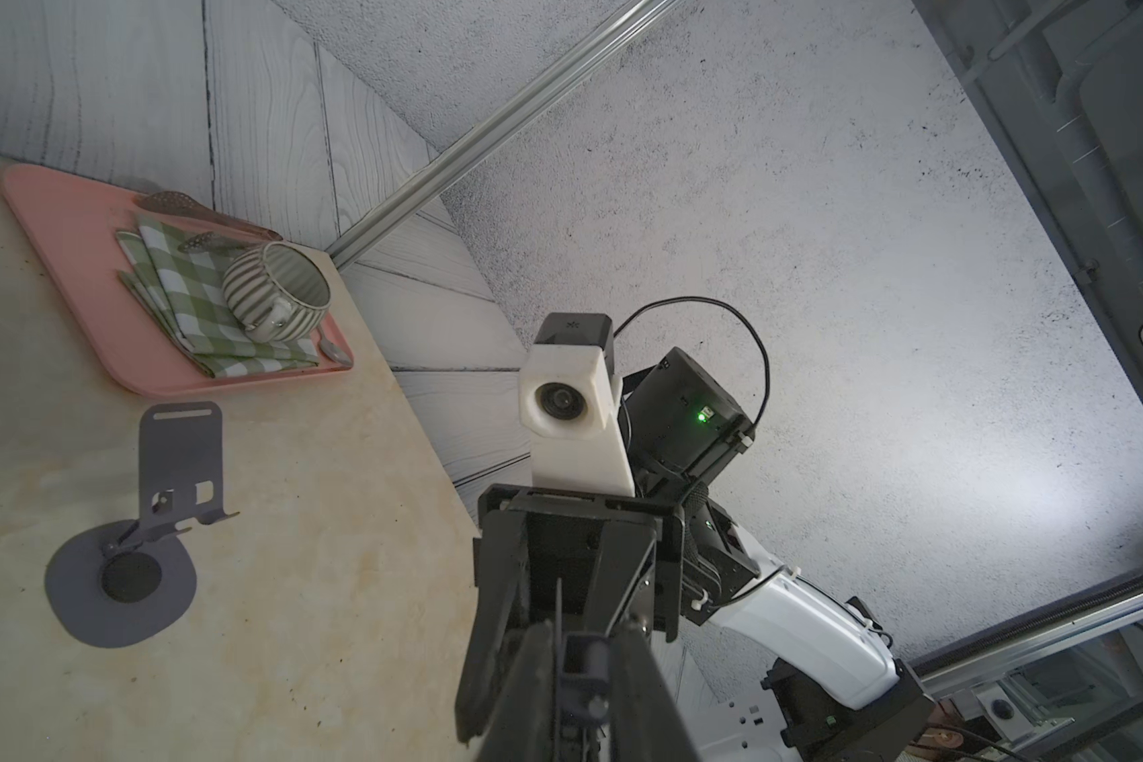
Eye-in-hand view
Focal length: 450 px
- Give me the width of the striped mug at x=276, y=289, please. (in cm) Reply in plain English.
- Side to side, the width of the striped mug at x=276, y=289 is about 10.4 cm.
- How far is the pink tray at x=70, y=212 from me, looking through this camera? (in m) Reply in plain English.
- The pink tray at x=70, y=212 is at a depth of 0.407 m.
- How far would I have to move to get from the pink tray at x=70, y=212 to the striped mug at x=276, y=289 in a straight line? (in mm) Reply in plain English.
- The Euclidean distance from the pink tray at x=70, y=212 to the striped mug at x=276, y=289 measures 164 mm.
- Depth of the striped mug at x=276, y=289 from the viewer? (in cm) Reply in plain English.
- The striped mug at x=276, y=289 lies at roughly 48.3 cm from the camera.
